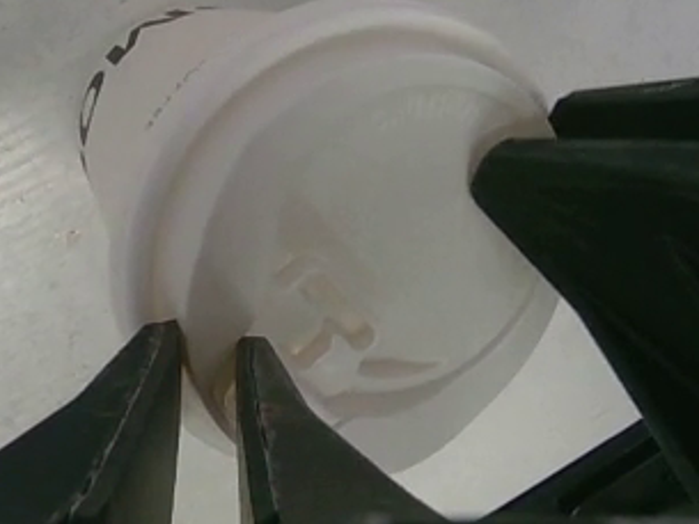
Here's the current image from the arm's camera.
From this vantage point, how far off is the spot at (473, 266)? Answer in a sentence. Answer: Relative to the camera, the spot at (473, 266) sits at a depth of 16.6 cm.
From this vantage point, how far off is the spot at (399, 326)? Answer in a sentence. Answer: From the viewpoint of this photo, the spot at (399, 326) is 16.4 cm away.
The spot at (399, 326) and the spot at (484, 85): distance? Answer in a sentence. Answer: In the real scene, the spot at (399, 326) and the spot at (484, 85) are separated by 4.4 cm, point to point.
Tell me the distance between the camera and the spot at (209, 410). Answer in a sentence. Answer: The photo places the spot at (209, 410) at a depth of 14.9 cm.
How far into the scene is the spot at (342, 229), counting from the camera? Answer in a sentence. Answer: In this image, the depth of the spot at (342, 229) is roughly 15.1 cm.
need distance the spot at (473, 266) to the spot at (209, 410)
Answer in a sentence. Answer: Going straight from the spot at (473, 266) to the spot at (209, 410) covers 5.4 cm.
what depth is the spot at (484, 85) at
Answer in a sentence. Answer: Looking through the camera, the spot at (484, 85) is about 15.1 cm away.
